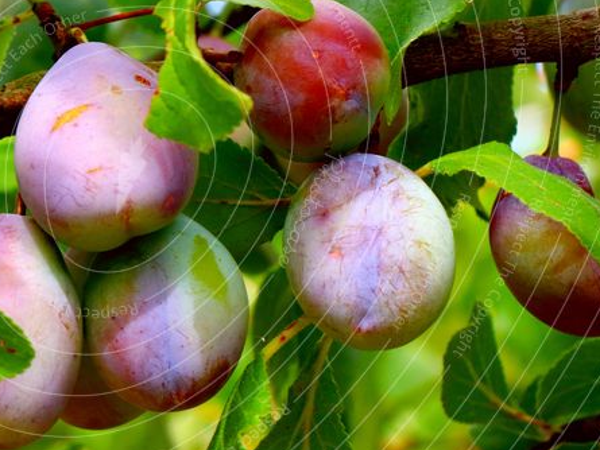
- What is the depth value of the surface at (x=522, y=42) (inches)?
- ~15.7 inches
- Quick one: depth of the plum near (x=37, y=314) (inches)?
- ~13.7 inches
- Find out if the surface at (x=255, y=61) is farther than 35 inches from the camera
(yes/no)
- no
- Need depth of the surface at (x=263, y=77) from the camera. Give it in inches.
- ~14.1 inches
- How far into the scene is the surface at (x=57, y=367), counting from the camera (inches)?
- ~13.8 inches
